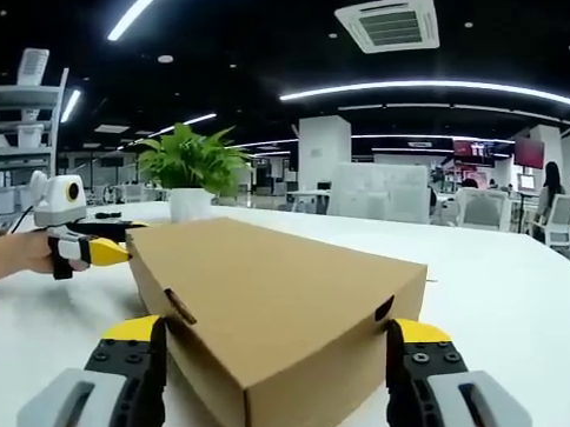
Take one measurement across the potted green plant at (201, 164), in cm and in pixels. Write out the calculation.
Physical span ~ 25.5 cm
Opposite edges: (163, 185), (234, 148)
Span in pixels = sqrt((234 - 163)**2 + (185 - 148)**2) = 80 px
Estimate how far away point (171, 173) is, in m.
0.716
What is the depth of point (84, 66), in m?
2.396
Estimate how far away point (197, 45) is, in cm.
250.4
